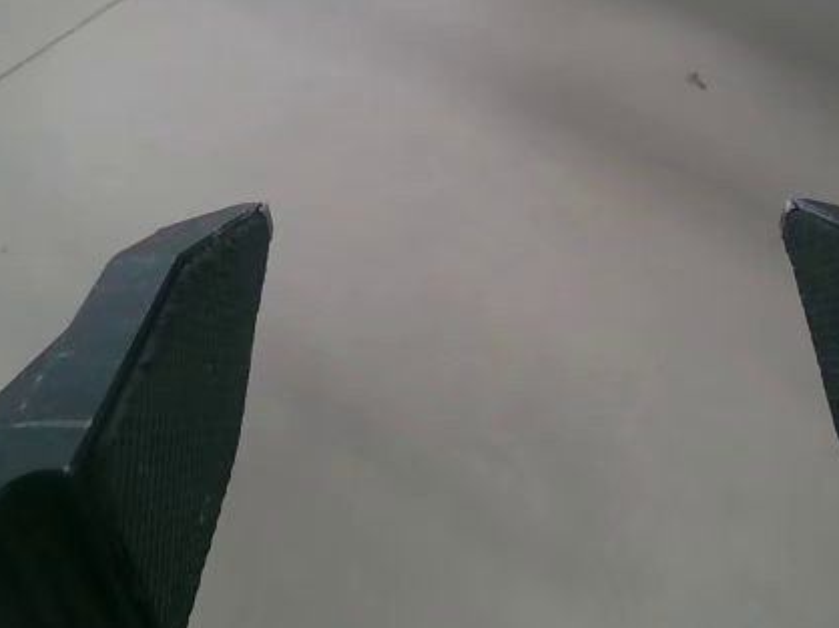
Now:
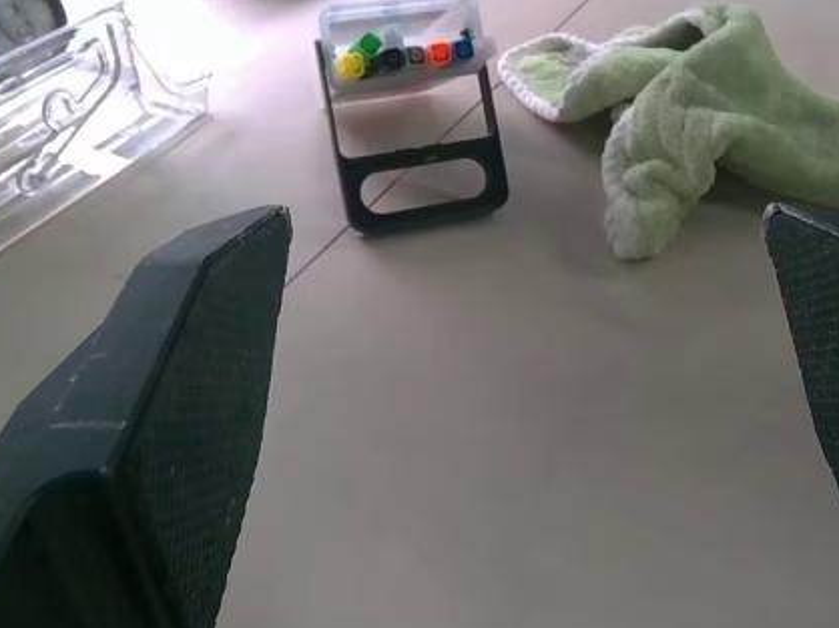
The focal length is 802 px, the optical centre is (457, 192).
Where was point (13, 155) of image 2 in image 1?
out of view
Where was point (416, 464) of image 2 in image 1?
out of view
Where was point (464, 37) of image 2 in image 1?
out of view
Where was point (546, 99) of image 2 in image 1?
out of view
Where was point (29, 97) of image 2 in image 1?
out of view
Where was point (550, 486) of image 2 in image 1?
out of view
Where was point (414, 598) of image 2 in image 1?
out of view
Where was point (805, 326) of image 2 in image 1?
on the gripper
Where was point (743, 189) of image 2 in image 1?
out of view
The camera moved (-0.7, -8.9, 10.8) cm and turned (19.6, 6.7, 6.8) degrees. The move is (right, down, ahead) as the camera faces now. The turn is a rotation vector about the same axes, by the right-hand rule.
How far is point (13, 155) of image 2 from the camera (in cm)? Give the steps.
In image 1: out of view, so can't triangulate
Estimated depth ≈ 36.3 cm
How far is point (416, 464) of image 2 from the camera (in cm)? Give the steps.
In image 1: out of view, so can't triangulate
Estimated depth ≈ 26.0 cm
